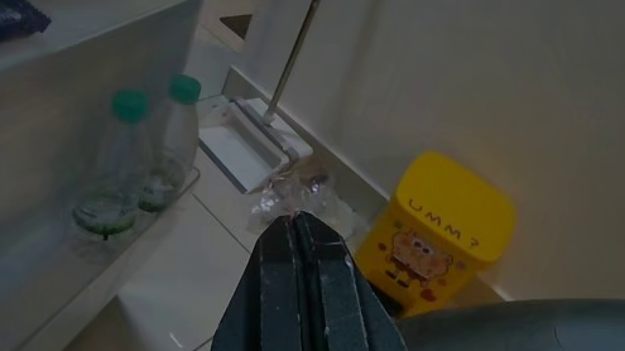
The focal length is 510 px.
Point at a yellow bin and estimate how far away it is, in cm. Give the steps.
Position in the image: (434, 237)
Edges: (381, 211), (482, 273)
Size in the image = sqrt((482 - 381)^2 + (273 - 211)^2) = 119 px
True size: about 19.1 cm
Depth = focal length * true size / size in the image = 510 * 19.1 / 119 = 81.9 cm
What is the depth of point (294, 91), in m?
1.072
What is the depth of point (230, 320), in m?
0.076
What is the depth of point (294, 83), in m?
1.066
